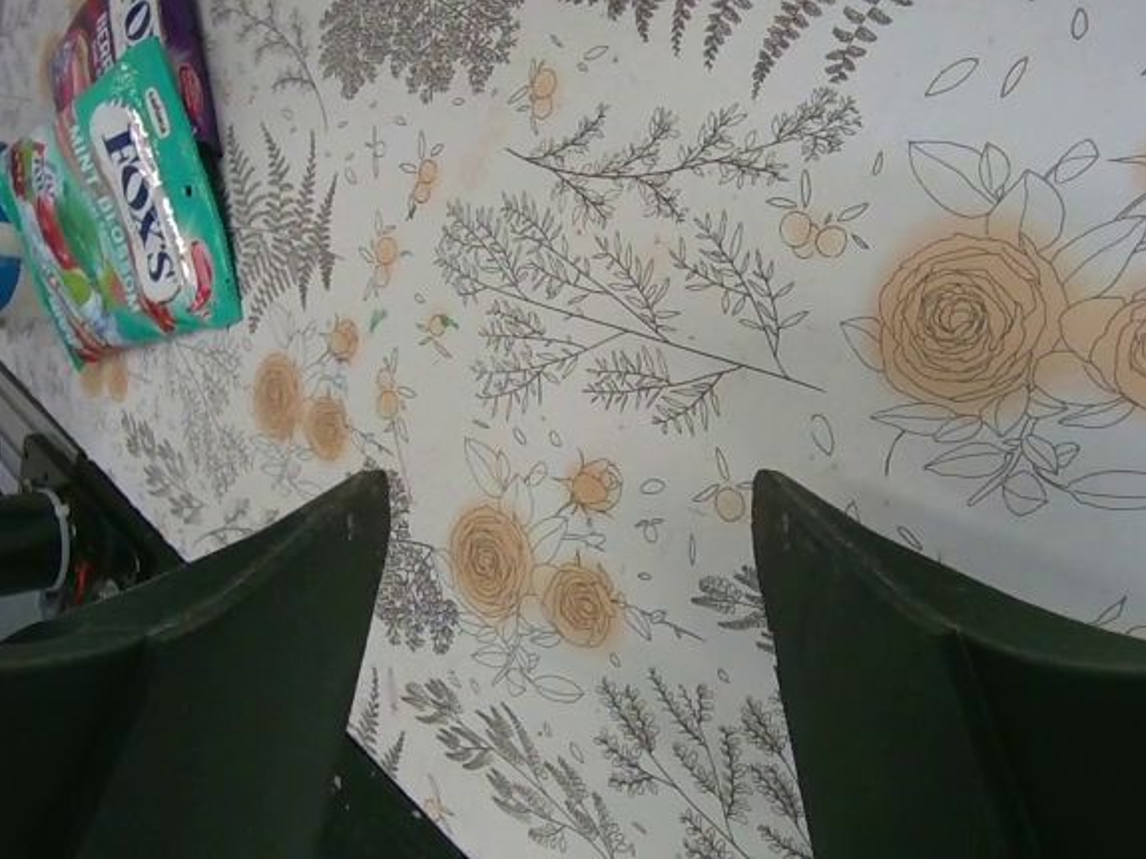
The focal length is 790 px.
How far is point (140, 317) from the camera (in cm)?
40.5
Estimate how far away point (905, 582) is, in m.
0.090
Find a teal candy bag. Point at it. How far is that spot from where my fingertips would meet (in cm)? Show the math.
Where the fingertips would meet: at (567, 490), depth ≈ 14.9 cm
Teal candy bag: at (106, 196), depth ≈ 39.6 cm
Ahead = object depth − fingertip depth = 39.6 − 14.9 = 24.7 cm
Right of the fingertips ≈ -23.7 cm
Down from the fingertips ≈ -11.8 cm
Straight-line distance = √(ahead² + right² + down²) = √(24.7² + (-23.7)² + (-11.8)²) = 36.2 cm
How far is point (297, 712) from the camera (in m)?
0.102
